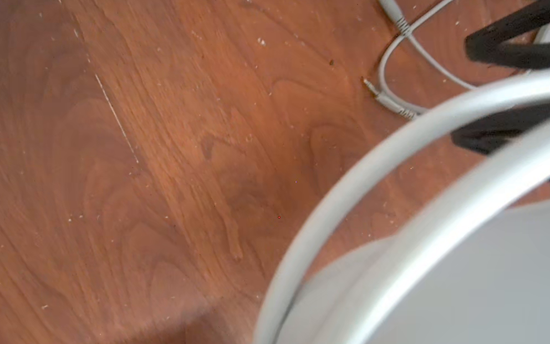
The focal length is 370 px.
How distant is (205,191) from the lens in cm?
23.4

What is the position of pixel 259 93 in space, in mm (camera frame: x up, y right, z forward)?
(48, -11, 248)

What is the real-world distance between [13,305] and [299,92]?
0.21 meters

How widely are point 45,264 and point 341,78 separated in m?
0.22

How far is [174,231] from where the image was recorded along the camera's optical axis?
0.744 ft

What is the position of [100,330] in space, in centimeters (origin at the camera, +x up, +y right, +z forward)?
(-8.5, -10.1, 21.1)

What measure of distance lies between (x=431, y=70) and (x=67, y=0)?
0.26m

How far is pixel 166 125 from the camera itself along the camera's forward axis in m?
0.23

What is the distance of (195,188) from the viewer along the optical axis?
232 millimetres

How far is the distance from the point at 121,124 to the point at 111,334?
114 mm

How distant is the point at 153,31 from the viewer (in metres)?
0.23

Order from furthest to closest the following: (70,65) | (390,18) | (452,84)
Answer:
(452,84), (390,18), (70,65)

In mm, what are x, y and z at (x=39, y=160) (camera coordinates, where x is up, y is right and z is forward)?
(6, -130, 202)

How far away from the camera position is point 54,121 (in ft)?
0.67

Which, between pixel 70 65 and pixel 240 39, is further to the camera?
pixel 240 39

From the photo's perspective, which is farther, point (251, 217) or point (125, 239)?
point (251, 217)

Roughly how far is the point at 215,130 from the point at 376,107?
0.12 meters

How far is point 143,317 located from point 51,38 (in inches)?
6.25

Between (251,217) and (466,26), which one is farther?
(466,26)

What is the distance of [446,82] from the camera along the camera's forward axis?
0.31m

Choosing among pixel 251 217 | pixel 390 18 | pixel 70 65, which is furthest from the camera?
pixel 390 18

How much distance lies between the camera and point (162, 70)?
0.23m

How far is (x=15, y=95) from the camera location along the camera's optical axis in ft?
0.65
